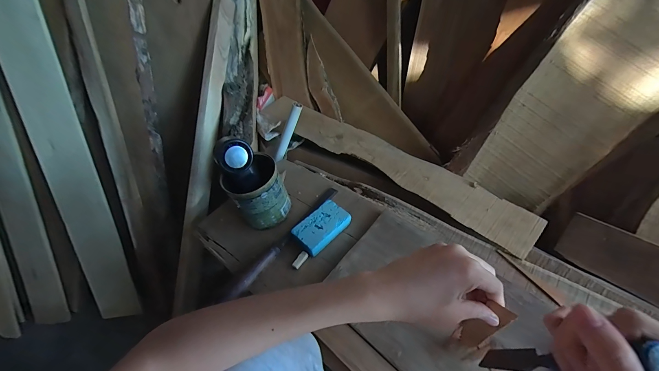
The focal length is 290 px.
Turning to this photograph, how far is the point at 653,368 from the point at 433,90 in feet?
1.948

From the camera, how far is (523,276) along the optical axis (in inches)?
17.21

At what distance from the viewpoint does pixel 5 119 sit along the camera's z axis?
0.674m

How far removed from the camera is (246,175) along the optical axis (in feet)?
1.646

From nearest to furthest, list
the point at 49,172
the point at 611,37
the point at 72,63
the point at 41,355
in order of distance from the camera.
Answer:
the point at 611,37 → the point at 72,63 → the point at 49,172 → the point at 41,355

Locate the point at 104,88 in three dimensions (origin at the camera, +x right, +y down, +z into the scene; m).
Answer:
(-0.487, -0.210, 0.618)

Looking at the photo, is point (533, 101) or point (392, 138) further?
point (392, 138)

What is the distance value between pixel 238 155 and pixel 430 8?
0.529 m

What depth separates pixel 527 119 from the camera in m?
0.494

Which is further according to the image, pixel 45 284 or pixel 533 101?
pixel 45 284

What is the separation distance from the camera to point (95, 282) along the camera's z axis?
76.6 centimetres

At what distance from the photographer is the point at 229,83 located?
0.693 meters

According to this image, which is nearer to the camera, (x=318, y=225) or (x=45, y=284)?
(x=318, y=225)

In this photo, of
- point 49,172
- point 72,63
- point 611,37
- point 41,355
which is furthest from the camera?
point 41,355

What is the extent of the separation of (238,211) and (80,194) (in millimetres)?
449

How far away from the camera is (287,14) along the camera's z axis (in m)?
0.843

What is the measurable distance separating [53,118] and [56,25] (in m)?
0.174

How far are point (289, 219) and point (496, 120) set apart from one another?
42.7cm

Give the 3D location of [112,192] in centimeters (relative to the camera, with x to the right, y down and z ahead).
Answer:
(-52.9, 1.6, 69.6)

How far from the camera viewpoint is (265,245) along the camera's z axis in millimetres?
504

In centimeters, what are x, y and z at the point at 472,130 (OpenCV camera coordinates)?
(28.1, -10.8, 55.9)

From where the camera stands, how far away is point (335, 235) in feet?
1.711

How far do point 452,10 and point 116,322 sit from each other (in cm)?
114.2
